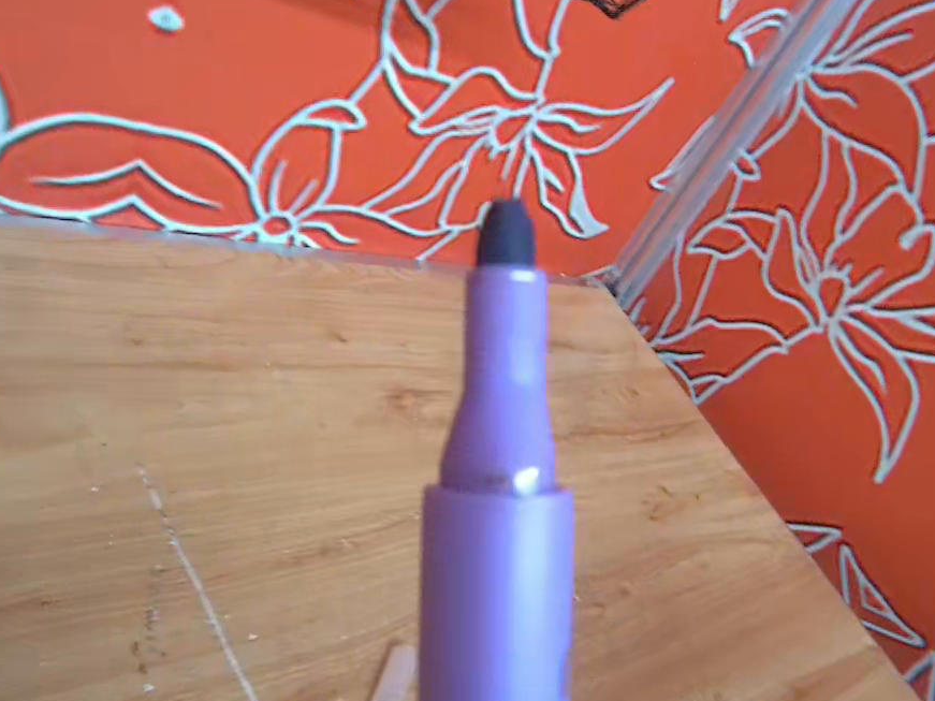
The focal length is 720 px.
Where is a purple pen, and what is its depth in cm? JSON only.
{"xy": [498, 510], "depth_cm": 6.4}
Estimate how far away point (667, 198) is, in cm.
84.3
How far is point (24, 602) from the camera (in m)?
0.33
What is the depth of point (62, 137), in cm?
48.2
